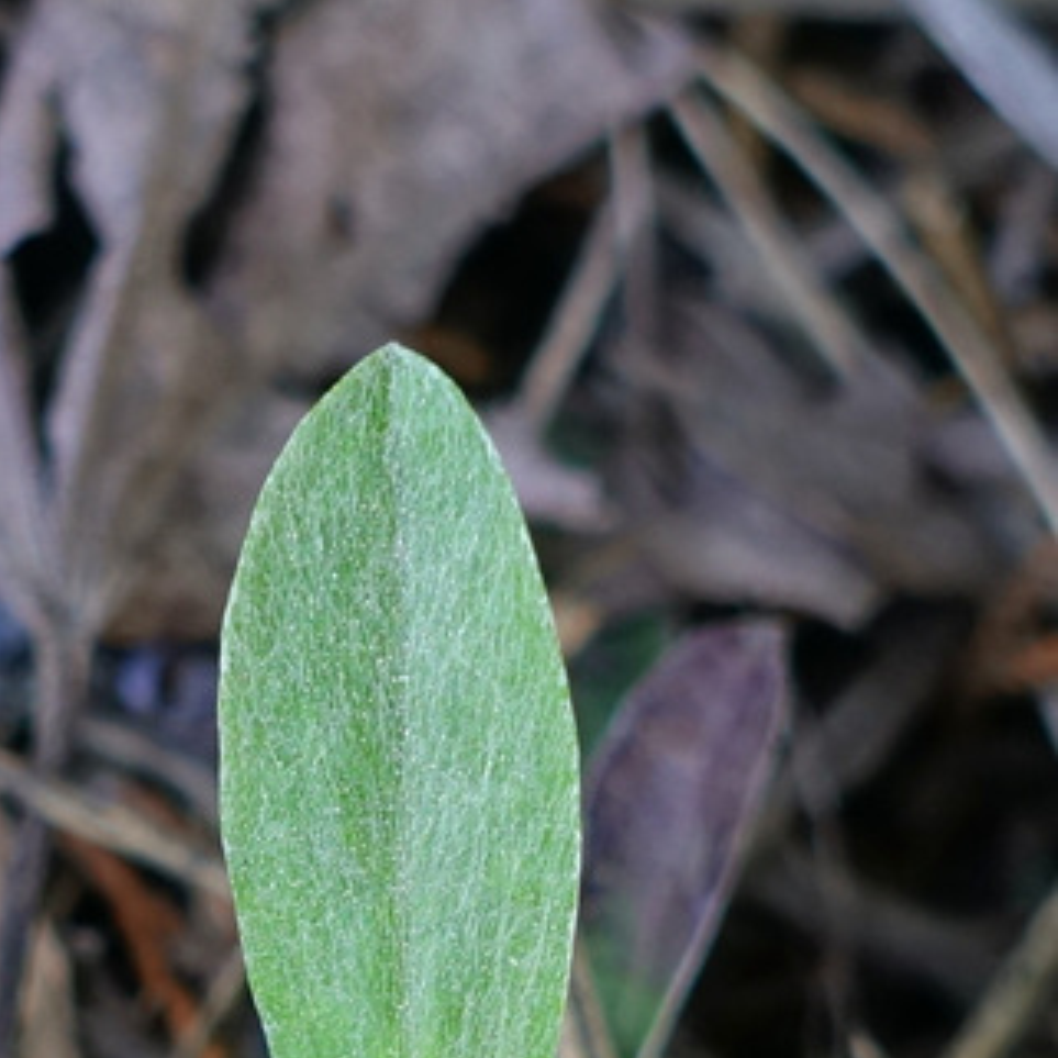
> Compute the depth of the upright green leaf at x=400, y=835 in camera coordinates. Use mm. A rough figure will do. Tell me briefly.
It's 147 mm away.
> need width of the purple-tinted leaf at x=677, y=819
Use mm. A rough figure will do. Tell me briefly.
Approximately 9 mm.
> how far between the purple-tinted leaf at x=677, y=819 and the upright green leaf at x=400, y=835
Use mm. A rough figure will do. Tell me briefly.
I get 29 mm.
